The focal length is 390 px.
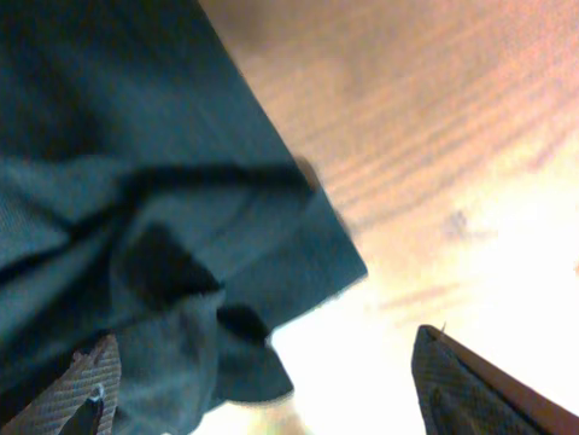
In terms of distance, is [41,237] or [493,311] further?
[493,311]

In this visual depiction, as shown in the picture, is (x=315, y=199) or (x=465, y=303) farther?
(x=465, y=303)

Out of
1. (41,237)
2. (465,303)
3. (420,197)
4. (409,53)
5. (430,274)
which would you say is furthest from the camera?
(465,303)

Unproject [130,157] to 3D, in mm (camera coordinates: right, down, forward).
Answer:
(-55, -21, 133)

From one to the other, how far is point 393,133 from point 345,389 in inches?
6.05

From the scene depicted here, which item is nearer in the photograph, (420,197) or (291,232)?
(291,232)

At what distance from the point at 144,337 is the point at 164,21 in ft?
0.339

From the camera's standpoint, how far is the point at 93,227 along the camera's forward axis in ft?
0.452

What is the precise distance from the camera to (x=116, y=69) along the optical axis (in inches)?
4.72

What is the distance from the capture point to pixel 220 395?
0.172 meters

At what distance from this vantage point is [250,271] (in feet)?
0.555

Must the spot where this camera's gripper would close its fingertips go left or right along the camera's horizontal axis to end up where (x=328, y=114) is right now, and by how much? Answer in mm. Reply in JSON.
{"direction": "right", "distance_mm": 22}

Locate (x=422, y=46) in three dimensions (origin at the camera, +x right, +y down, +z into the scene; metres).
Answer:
(0.052, -0.066, 0.155)

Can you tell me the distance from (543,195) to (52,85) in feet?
0.774

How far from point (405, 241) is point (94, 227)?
0.467 feet

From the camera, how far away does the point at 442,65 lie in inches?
6.38

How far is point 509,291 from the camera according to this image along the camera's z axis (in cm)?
24.8

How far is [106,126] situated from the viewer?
4.95 inches

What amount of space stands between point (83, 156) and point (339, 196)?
0.102 metres

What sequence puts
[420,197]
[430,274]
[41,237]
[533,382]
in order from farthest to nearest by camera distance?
[533,382] > [430,274] > [420,197] > [41,237]

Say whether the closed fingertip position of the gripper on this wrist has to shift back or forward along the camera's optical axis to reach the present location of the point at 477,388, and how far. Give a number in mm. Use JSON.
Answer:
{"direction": "back", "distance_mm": 25}

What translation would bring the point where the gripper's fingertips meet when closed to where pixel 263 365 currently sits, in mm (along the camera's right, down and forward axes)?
(-5, 33, 82)

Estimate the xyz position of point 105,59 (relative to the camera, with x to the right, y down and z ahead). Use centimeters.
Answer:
(-5.8, -4.9, 11.8)

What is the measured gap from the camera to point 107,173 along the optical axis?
13.2cm

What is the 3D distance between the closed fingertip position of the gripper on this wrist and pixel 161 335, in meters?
0.055

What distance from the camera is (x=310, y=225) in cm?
16.7

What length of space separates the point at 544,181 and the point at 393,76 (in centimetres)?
11.6
